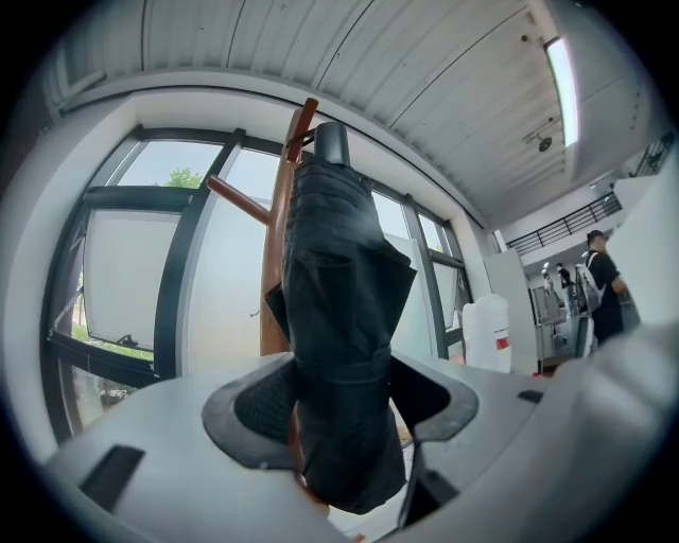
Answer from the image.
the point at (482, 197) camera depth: 190.1 cm
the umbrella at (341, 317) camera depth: 7.6 cm
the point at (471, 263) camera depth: 169.6 cm
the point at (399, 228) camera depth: 149.1 cm
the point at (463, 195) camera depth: 172.5 cm
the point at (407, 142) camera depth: 122.8 cm
